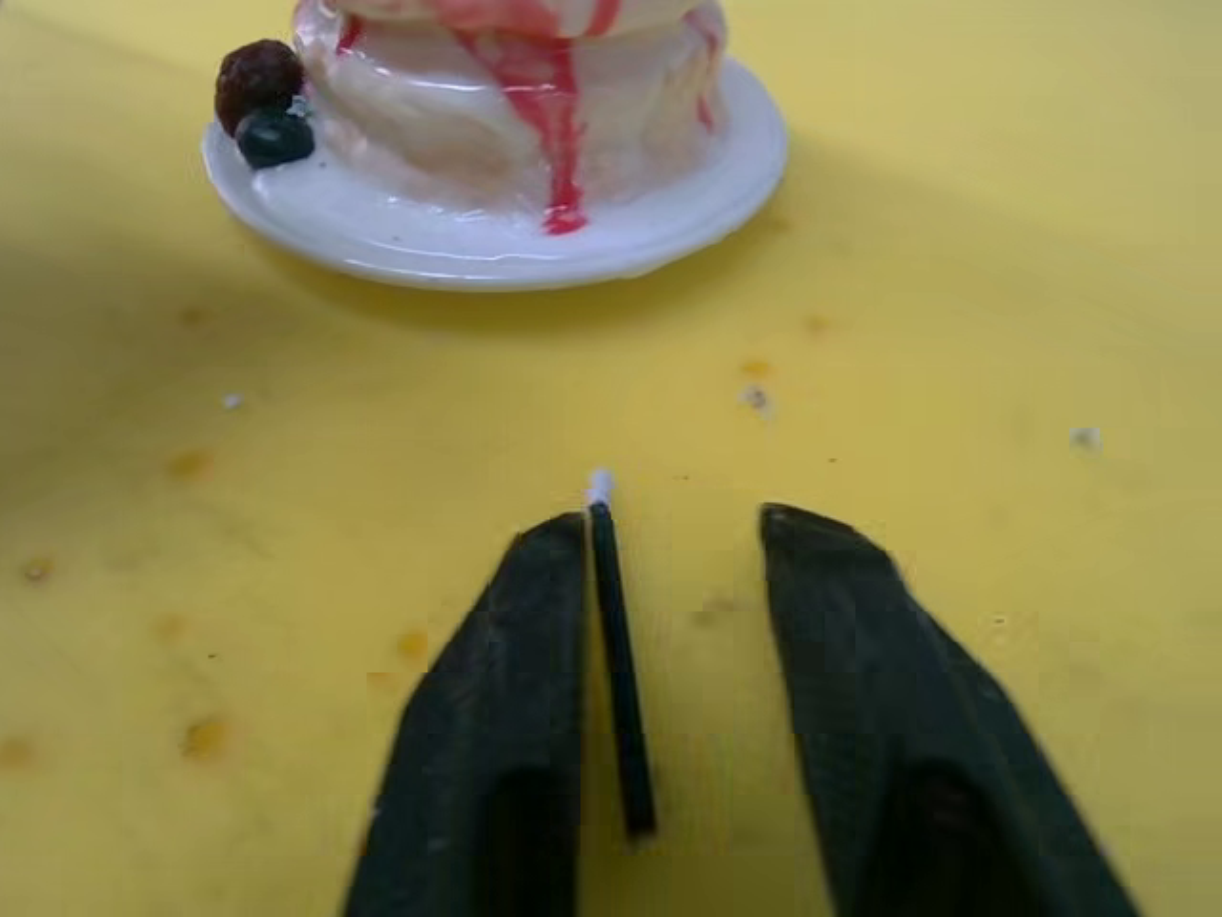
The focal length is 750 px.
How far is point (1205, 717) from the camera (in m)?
0.090
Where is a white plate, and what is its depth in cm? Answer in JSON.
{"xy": [501, 228], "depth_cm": 12.7}
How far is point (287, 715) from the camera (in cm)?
8.5
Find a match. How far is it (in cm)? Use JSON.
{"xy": [619, 650], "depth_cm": 9.2}
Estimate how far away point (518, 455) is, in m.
0.112
